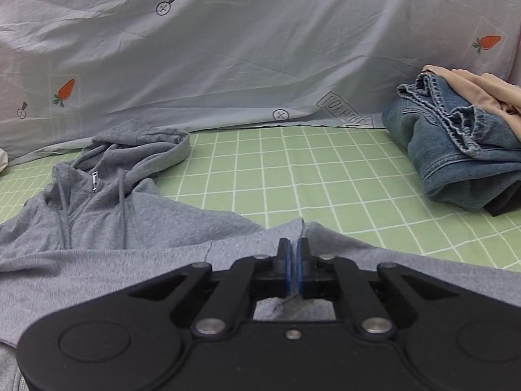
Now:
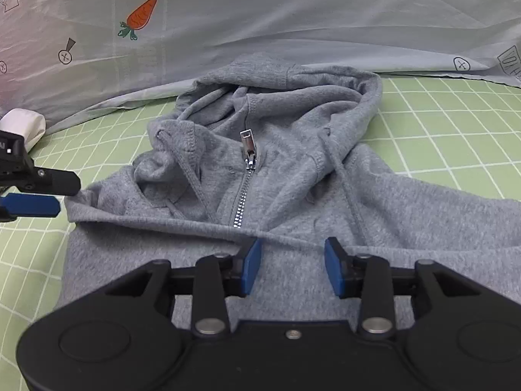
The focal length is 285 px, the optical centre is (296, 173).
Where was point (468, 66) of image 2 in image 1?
[287, 115]
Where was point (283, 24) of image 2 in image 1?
[149, 98]
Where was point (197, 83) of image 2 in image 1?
[93, 140]
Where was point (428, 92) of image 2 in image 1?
[238, 141]
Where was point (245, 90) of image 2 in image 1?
[115, 146]
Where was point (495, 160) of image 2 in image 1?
[248, 187]
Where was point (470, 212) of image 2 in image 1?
[179, 214]
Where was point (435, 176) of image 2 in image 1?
[192, 198]
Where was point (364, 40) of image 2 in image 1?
[203, 105]
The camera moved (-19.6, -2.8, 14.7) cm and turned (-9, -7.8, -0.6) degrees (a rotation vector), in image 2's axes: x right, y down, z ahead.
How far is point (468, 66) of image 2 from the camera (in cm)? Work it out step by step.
In image 1: (287, 115)
Lens distortion: too large to triangulate
Depth ≈ 33.7 cm
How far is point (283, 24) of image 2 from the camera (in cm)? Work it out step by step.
In image 1: (149, 98)
Lens distortion: too large to triangulate
Depth ≈ 33.5 cm
